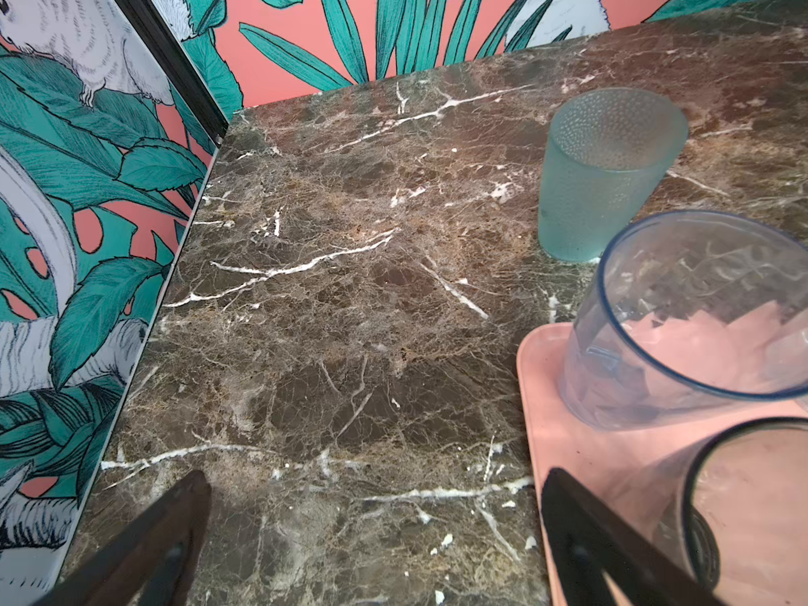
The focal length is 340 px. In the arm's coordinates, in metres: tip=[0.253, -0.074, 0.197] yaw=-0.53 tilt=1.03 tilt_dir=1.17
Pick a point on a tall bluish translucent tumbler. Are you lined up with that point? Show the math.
Tall bluish translucent tumbler: at (716, 320)
Where the gripper would land, going straight down: (420, 507)
Gap right in the picture ≈ 0.169 m
Gap up in the picture ≈ 0.074 m
Picture right, in the arm's axes = (cos(yaw), sin(yaw)) = (cos(-0.53), sin(-0.53)) = (0.863, -0.506)
Picture up, in the arm's axes = (-sin(yaw), cos(yaw)) = (0.506, 0.863)
Move = gap right × picture right + gap up × picture up = 0.169 × (0.863, -0.506) + 0.074 × (0.506, 0.863) = (0.183, -0.022) m
Target = tip + move = (0.253, -0.074) + (0.183, -0.022) = (0.436, -0.096) m
Distance to move = √(0.183² + (-0.022)²) = 0.184 m
Lined up (within 0.02 m)? 0.184 ≥ 0.02, so no
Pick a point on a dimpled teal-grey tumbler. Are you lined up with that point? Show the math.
Dimpled teal-grey tumbler: at (619, 131)
Where the gripper would land, going straight down: (420, 507)
Gap right in the picture ≈ 0.157 m
Gap up in the picture ≈ 0.195 m
Picture right, in the arm's axes = (cos(yaw), sin(yaw)) = (cos(-0.53), sin(-0.53)) = (0.863, -0.506)
Picture up, in the arm's axes = (-sin(yaw), cos(yaw)) = (0.506, 0.863)
Move = gap right × picture right + gap up × picture up = 0.157 × (0.863, -0.506) + 0.195 × (0.506, 0.863) = (0.234, 0.089) m
Target = tip + move = (0.253, -0.074) + (0.234, 0.089) = (0.487, 0.015) m
Distance to move = √(0.234² + 0.089²) = 0.250 m
Lined up (within 0.02 m)? 0.250 ≥ 0.02, so no
